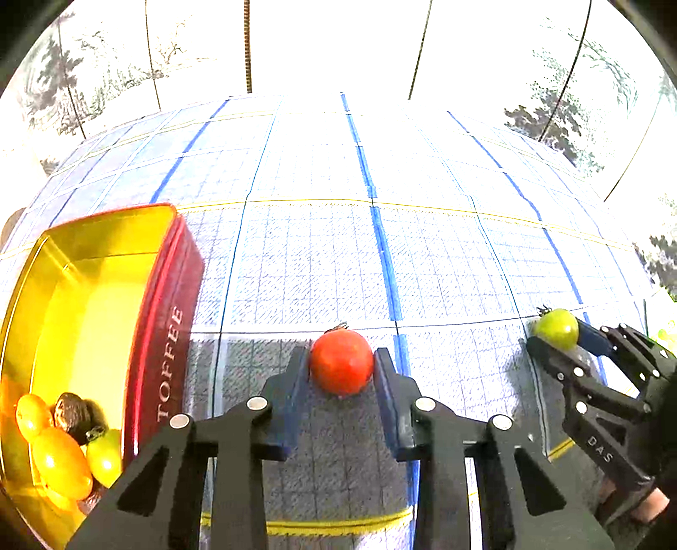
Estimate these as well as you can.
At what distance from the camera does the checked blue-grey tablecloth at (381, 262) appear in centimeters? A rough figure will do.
17 cm
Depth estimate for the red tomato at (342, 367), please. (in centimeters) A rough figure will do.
11 cm
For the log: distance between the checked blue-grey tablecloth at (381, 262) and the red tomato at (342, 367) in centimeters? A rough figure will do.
9 cm
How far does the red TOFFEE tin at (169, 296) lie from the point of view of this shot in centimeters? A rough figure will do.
11 cm
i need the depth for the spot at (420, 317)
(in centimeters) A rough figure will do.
16 cm
